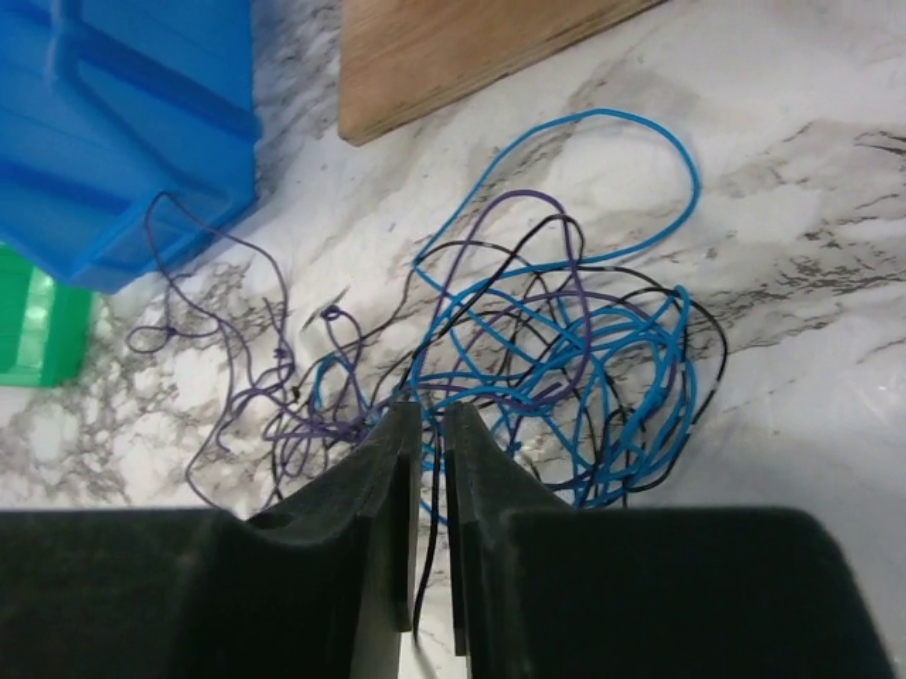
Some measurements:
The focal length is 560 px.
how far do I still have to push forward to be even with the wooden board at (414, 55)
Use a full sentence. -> The along-axis distance from the fingertips to the wooden board works out to 18.5 centimetres.
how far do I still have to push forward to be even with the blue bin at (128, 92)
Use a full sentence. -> The along-axis distance from the fingertips to the blue bin works out to 20.0 centimetres.
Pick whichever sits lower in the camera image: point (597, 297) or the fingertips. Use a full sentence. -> In the camera image, the fingertips appear lower than point (597, 297).
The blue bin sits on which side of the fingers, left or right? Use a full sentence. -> Measured against the claw, the blue bin lies left.
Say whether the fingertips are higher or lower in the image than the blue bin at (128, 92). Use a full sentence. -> In the image, the fingertips appear lower than the blue bin at (128, 92).
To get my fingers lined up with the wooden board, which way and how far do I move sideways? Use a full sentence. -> The arm's lateral step to align the jaws with the wooden board is 1.2 centimetres left.
